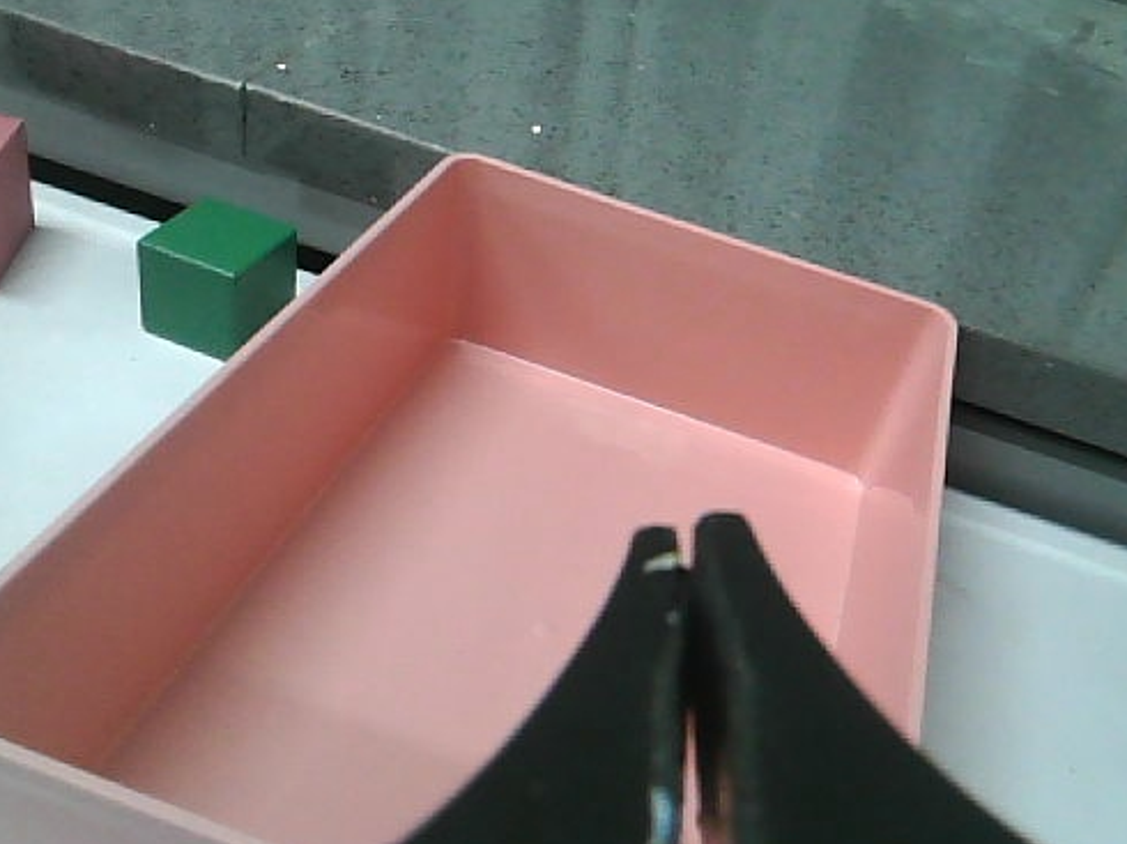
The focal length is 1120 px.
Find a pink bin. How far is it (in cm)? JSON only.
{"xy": [258, 656], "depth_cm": 38.8}
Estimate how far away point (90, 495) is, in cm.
31.3
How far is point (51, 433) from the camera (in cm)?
46.2
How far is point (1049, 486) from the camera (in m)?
0.539
